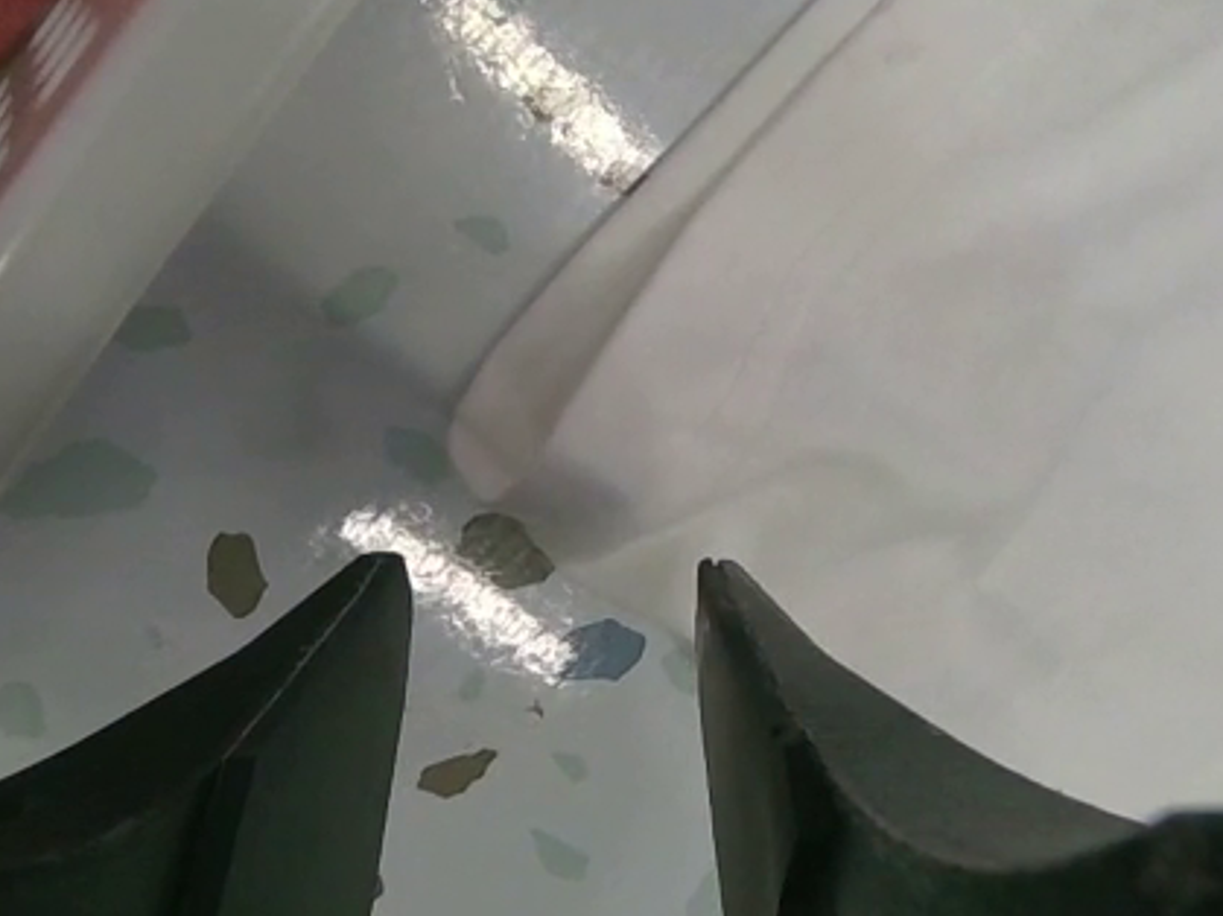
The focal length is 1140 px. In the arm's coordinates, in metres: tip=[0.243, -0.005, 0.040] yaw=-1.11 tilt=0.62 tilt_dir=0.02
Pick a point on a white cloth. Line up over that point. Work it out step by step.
White cloth: at (1081, 354)
Spot straight below the gripper: (495, 493)
Gap right in the picture ≈ 0.109 m
Gap up in the picture ≈ 0.015 m
Picture right, in the arm's axes = (cos(yaw), sin(yaw)) = (cos(-1.11), sin(-1.11)) = (0.445, -0.896)
Picture up, in the arm's axes = (-sin(yaw), cos(yaw)) = (0.896, 0.445)
Move = gap right × picture right + gap up × picture up = 0.109 × (0.445, -0.896) + 0.015 × (0.896, 0.445) = (0.062, -0.091) m
Target = tip + move = (0.243, -0.005) + (0.062, -0.091) = (0.305, -0.096) m
Distance to move = √(0.062² + (-0.091)²) = 0.110 m
Lined up already (within 0.02 m)? 0.110 ≥ 0.02, so no
